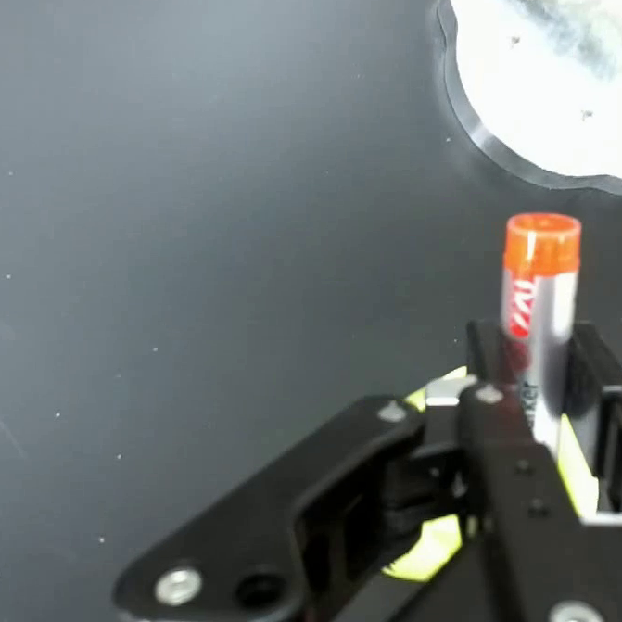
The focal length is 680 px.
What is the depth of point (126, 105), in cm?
36.1
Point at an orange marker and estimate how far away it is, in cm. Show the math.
Position in the image: (539, 286)
Endpoints: (504, 329), (570, 335)
Size in the image = sqrt((570 - 504)^2 + (335 - 329)^2) = 66 px
Real size: about 1.6 cm
Depth = focal length * real size / size in the image = 680 * 1.6 / 66 = 16.5 cm
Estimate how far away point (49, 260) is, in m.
0.319
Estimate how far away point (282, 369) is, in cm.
34.5
